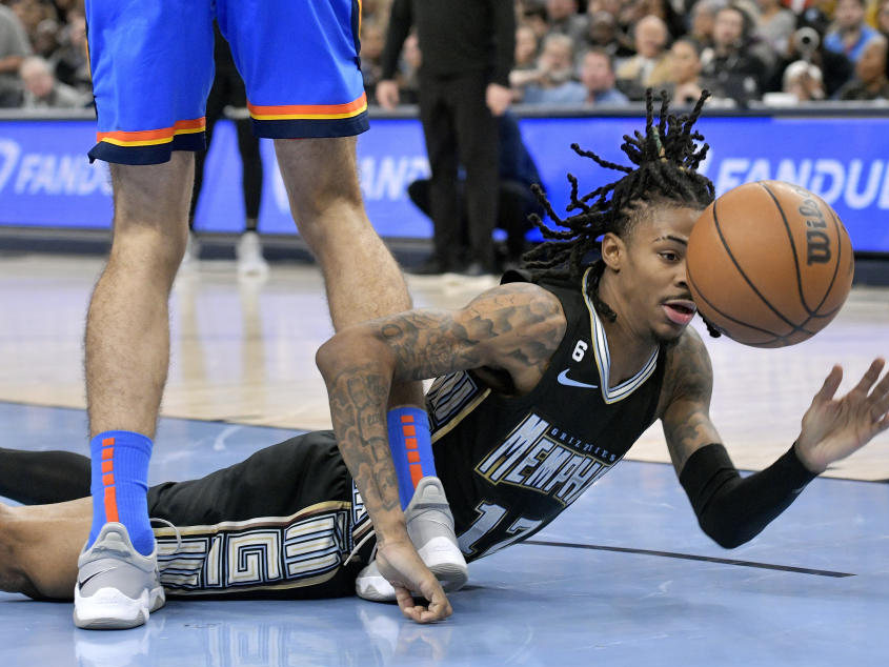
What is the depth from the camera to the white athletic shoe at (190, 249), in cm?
1212.5
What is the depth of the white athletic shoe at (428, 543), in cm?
291.2
